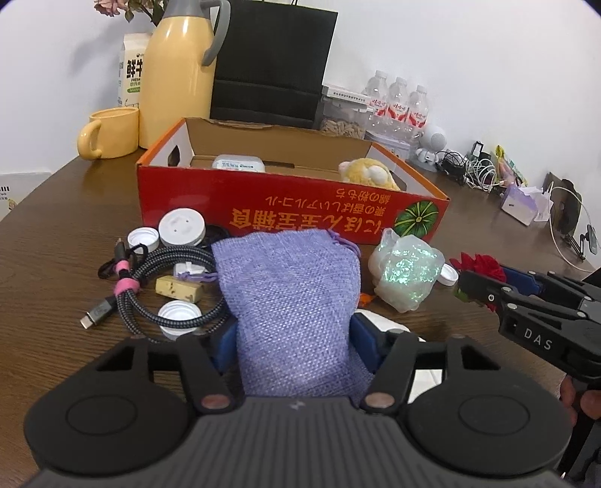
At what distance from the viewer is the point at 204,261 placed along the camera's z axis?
209 millimetres

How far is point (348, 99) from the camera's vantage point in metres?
0.518

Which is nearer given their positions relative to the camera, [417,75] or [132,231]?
[132,231]

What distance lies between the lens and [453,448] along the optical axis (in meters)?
0.039

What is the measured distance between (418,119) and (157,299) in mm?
740

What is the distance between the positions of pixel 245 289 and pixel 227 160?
0.213 metres

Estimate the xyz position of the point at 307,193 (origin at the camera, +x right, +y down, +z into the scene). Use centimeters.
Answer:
(0.8, -5.2, 25.0)

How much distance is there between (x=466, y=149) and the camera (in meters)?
0.765

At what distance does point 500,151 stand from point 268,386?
101.8 centimetres

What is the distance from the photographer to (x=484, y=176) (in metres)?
0.710

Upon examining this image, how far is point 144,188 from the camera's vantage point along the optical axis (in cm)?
21.6

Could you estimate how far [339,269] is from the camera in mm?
166

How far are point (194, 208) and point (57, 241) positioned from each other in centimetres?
15.9

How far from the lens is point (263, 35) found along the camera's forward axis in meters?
0.460

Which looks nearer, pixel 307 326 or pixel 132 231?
pixel 307 326

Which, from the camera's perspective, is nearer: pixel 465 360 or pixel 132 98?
pixel 465 360

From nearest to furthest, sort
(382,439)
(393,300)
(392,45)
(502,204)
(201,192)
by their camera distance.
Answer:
1. (382,439)
2. (393,300)
3. (201,192)
4. (392,45)
5. (502,204)

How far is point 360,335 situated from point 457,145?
2.892 ft

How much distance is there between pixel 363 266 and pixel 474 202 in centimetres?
49.9

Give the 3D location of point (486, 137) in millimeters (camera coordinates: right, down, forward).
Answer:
(638, -382, 736)

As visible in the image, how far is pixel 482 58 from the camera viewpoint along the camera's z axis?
1.875 feet

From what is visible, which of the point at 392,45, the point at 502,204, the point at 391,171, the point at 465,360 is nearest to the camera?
the point at 465,360

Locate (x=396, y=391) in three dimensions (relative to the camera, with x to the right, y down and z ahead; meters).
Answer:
(0.026, 0.037, 0.064)
